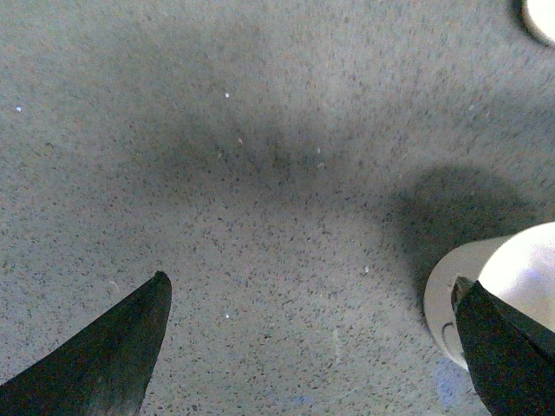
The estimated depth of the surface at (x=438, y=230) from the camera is 246 mm.
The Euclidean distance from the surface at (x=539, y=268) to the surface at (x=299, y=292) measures 161 mm.
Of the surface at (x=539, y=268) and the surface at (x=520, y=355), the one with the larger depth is the surface at (x=539, y=268).
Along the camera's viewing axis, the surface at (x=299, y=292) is 248 mm out.
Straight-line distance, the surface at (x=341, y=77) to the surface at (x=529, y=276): 199 mm.
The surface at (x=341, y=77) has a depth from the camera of 280 mm.
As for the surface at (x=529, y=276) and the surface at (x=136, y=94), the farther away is the surface at (x=136, y=94).
